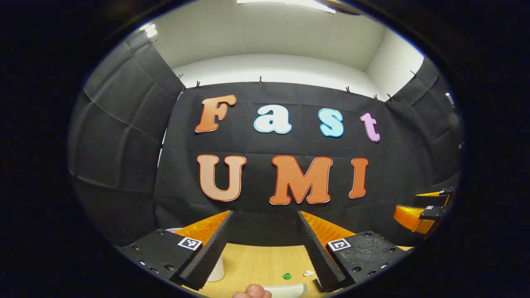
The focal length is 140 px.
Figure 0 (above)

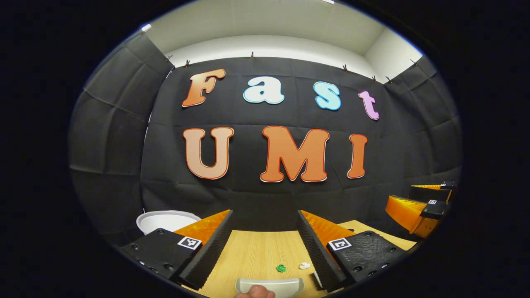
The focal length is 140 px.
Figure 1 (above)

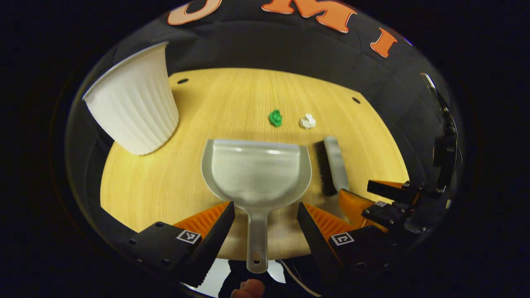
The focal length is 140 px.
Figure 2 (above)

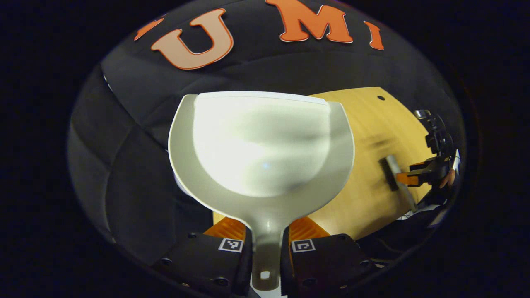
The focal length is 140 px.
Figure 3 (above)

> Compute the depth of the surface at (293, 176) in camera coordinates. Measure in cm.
13.8
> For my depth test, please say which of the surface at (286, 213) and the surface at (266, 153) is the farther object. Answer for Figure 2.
surface at (266, 153)
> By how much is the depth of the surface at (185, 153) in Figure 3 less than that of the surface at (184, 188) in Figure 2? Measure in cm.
3.9
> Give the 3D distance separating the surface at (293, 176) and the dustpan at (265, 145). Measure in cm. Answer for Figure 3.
5.0
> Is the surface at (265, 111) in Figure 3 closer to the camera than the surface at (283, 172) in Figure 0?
yes
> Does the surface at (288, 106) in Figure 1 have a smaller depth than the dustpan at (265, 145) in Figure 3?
no
